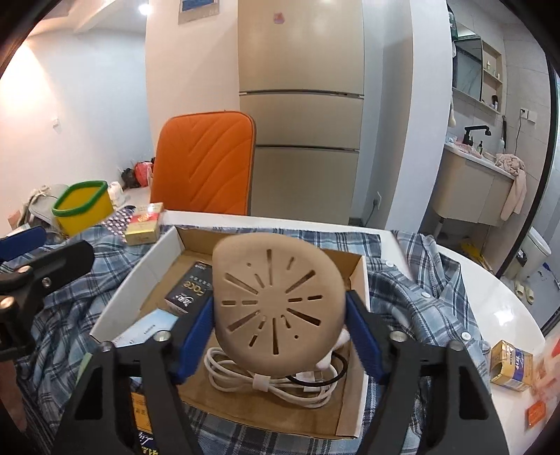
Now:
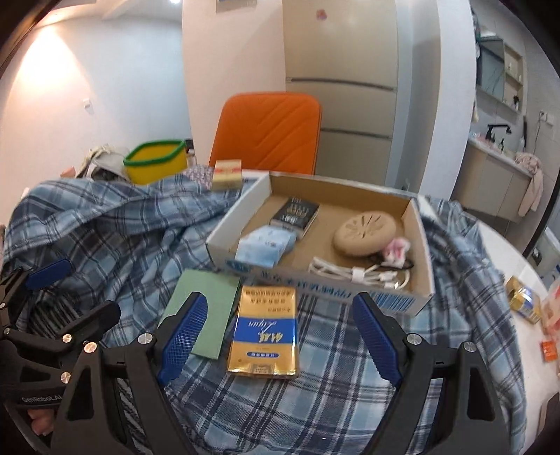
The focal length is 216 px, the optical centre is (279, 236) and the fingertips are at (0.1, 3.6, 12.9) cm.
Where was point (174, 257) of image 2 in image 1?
[78, 337]
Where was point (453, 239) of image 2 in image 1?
[420, 316]
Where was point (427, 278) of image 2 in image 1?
[357, 410]
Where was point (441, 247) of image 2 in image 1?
[402, 327]
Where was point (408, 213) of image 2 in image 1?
[358, 275]
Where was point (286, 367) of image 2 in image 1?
out of view
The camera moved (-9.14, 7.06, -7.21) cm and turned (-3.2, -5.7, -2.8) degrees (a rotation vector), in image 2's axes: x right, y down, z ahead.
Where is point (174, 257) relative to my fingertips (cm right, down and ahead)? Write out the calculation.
Same point in image 1: (78, 337)
Lens distortion: too large to triangulate
Depth by eye: about 24.1 cm
Right of the camera: about -12.9 cm
Down from the camera: about 2.6 cm
From the fingertips = (right, down, depth) - fingertips = (-12.9, 2.6, 24.1) - (0.1, 3.6, 12.9) = (-13.0, -1.0, 11.2) cm
Between the fingers? no
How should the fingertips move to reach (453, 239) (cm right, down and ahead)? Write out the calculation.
Same point in image 1: (420, 316)
Lens distortion: too large to triangulate
Depth by eye: about 22.0 cm
Right of the camera: about 23.3 cm
Down from the camera: about 0.4 cm
From the fingertips = (right, down, depth) - fingertips = (23.3, 0.4, 22.0) - (0.1, 3.6, 12.9) = (23.2, -3.2, 9.1) cm
Between the fingers? no
